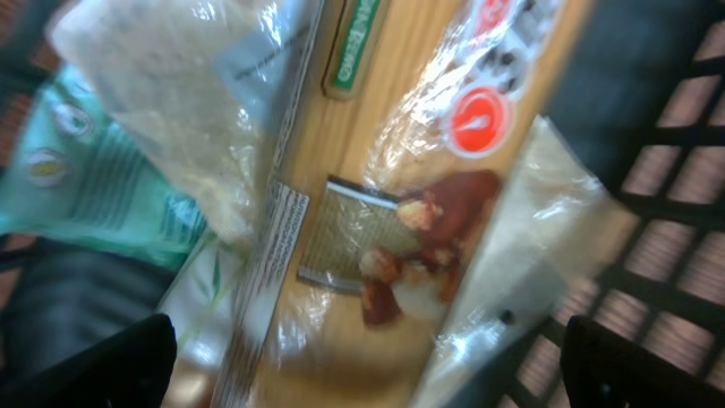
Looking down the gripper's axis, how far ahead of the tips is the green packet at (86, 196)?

4.7 cm.

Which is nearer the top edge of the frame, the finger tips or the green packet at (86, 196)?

The green packet at (86, 196).

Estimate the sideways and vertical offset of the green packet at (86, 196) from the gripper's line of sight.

9.8 cm left; 1.8 cm up.

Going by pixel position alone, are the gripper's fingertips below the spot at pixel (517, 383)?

No.

